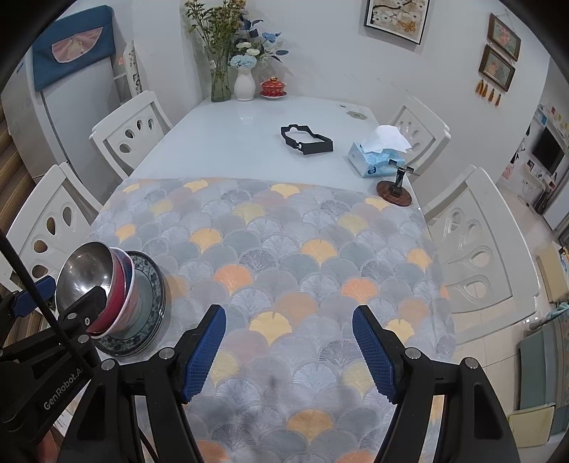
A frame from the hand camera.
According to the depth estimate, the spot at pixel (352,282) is 33.0 cm from the camera.
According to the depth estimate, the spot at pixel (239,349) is 26.8 cm from the camera.
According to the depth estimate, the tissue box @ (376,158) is 46.4 cm from the camera.
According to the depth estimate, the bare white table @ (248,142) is 56.1 cm from the camera.
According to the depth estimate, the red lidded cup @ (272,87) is 72.4 cm from the camera.
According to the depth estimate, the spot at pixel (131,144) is 55.1 cm from the camera.
